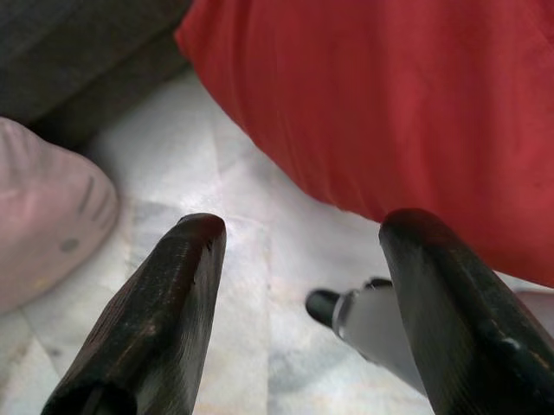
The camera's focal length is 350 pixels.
* **pixel <57, 169> distance to camera:** 59.2 centimeters
* **pixel <518, 303> distance to camera:** 6.2 centimeters
* **pixel <302, 366> distance to camera:** 67.6 centimeters
* **pixel <434, 248> distance to camera:** 7.5 centimeters
* **pixel <242, 392> distance to camera:** 67.9 centimeters
* **pixel <17, 119> distance to camera:** 55.6 centimeters
* **distance from camera to pixel <9, 250>:** 57.1 centimeters
* **pixel <57, 169> ↔ pixel <9, 250> distance:** 15.2 centimeters
